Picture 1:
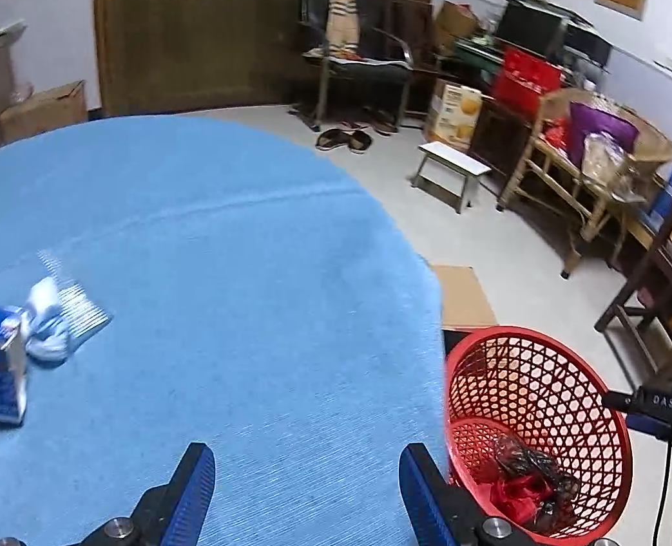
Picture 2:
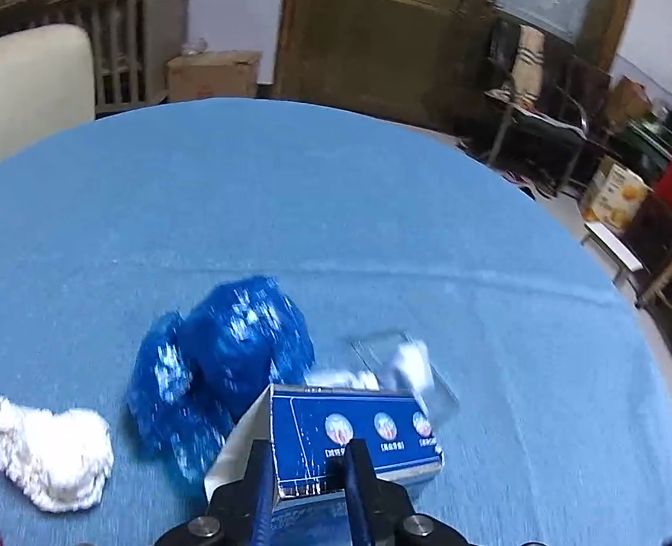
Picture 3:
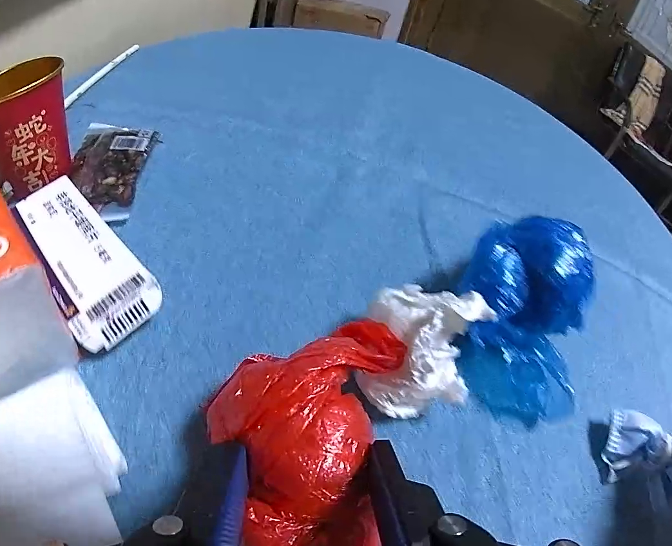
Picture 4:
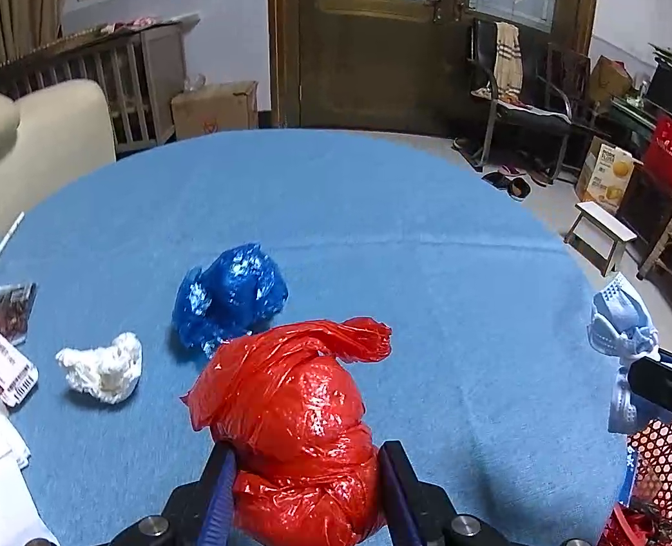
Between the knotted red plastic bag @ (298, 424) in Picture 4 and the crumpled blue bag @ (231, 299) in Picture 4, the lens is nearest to the knotted red plastic bag.
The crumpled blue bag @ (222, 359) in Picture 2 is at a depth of 16.8 centimetres.
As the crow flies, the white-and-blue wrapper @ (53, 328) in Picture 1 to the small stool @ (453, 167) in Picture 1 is 171.4 centimetres.
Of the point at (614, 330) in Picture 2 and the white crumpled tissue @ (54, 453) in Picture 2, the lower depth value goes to the white crumpled tissue @ (54, 453) in Picture 2.
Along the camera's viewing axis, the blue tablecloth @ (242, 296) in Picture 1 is 30.0 centimetres out.
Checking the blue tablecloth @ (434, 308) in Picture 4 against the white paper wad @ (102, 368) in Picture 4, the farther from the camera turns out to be the blue tablecloth.
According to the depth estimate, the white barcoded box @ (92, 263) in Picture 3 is 16.2 centimetres from the camera.
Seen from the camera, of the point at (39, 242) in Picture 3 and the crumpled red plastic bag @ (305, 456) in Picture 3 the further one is the point at (39, 242) in Picture 3.
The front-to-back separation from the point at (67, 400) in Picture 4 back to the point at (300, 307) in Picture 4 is 9.7 centimetres.
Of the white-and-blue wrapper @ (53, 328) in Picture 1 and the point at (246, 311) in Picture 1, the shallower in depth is the white-and-blue wrapper @ (53, 328) in Picture 1.
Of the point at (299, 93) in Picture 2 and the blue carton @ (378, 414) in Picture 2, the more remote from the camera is the point at (299, 93) in Picture 2.
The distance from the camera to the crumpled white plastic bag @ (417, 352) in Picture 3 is 13.3 centimetres.
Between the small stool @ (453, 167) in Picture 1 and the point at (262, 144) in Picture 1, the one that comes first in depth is the point at (262, 144) in Picture 1.
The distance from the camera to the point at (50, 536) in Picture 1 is 13.9 centimetres.
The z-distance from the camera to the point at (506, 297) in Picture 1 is 135.7 centimetres.
